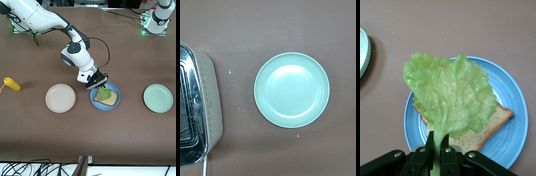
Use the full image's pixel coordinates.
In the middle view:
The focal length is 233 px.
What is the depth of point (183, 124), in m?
0.455
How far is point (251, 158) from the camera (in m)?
0.642
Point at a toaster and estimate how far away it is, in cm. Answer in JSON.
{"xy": [207, 99], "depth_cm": 48.0}
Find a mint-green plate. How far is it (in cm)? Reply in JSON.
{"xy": [292, 90], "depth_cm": 62.4}
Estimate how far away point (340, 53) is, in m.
0.627
